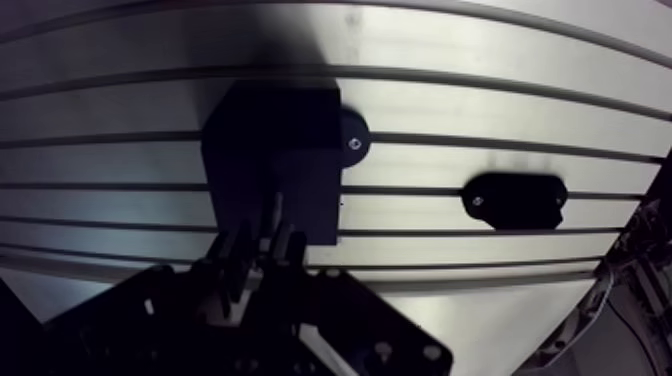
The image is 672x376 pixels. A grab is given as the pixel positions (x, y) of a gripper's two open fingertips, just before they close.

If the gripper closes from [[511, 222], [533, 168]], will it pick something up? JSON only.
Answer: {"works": true}

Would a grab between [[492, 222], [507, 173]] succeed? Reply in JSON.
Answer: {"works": true}

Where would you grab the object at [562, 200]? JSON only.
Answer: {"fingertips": [[483, 232], [503, 160]]}

